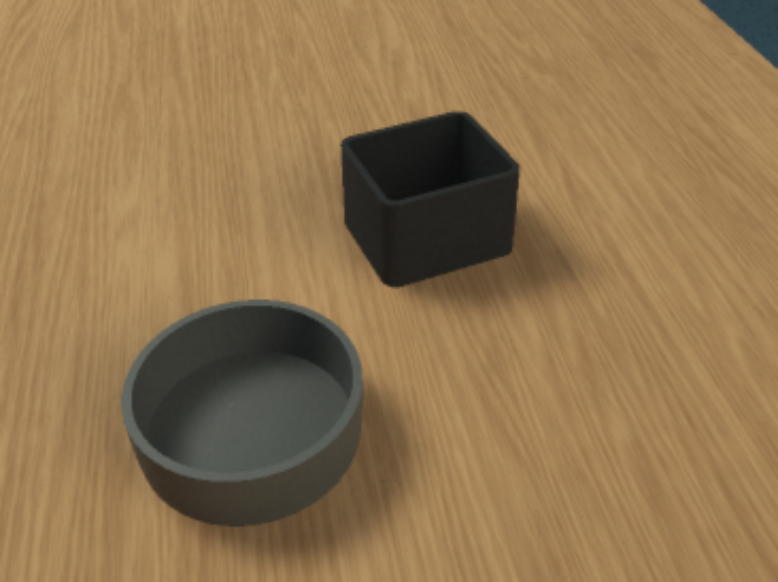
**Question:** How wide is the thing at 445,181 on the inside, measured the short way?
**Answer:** 7 cm

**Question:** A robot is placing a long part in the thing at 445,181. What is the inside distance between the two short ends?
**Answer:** 8 cm

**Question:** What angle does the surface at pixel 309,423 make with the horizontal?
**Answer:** 0 degrees

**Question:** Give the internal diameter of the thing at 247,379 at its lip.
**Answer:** 10 cm

